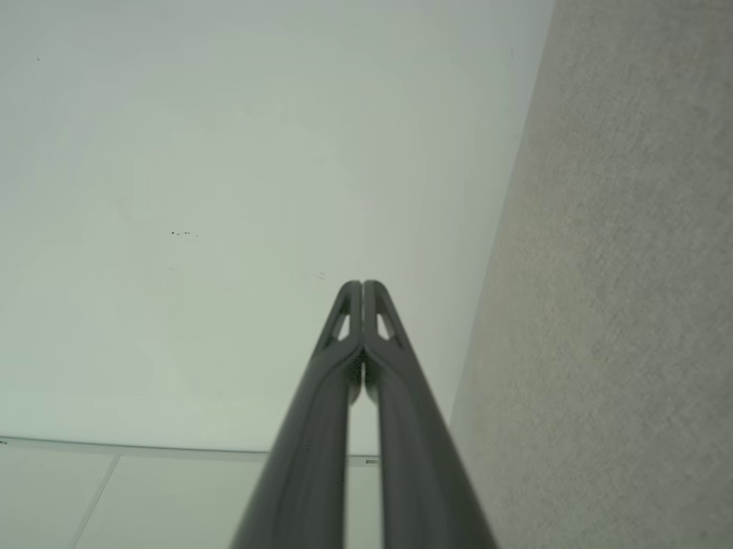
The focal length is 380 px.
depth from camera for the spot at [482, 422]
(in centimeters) 42.9 centimeters
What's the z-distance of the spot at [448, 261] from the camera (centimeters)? 68.9 centimeters
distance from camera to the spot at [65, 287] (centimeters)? 71.6 centimeters
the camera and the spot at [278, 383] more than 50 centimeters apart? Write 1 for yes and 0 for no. 1
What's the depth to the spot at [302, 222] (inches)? 25.3 inches
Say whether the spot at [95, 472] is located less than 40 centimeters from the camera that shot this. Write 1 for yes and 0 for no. 0
